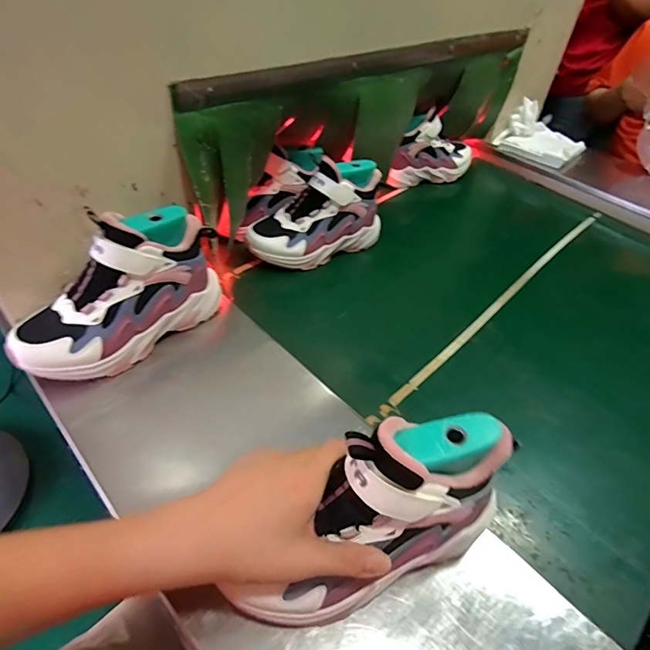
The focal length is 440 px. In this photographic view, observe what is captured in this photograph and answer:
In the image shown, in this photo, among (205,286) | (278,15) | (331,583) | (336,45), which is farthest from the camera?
(336,45)

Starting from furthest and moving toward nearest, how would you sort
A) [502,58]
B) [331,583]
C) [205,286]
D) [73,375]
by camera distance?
[502,58] > [205,286] > [73,375] > [331,583]

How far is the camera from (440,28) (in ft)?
2.82

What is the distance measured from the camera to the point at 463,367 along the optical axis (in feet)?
1.90

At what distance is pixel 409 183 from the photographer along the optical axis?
0.91 metres

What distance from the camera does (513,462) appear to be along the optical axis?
0.49m

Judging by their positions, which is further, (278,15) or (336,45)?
(336,45)

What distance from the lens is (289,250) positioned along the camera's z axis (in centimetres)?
66.2

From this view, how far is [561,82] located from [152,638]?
170.0cm

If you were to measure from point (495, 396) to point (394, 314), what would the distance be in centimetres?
31.7

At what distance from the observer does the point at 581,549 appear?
0.43 metres

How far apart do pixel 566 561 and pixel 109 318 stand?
0.51 m

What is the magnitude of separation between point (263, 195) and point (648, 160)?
892mm

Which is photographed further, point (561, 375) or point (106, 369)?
point (561, 375)

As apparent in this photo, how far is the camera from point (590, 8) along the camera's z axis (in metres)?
1.19

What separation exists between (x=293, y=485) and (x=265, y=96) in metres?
0.46

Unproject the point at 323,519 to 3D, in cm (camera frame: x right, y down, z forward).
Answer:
(-0.1, 13.6, 31.0)

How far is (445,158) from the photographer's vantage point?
0.92m

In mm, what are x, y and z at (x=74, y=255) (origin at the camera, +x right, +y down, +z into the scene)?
(-277, -77, 491)

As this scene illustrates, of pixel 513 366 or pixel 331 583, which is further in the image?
pixel 513 366

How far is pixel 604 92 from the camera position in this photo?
1184mm

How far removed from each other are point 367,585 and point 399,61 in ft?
2.24

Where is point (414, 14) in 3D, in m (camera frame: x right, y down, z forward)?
(0.166, -0.574, 0.822)
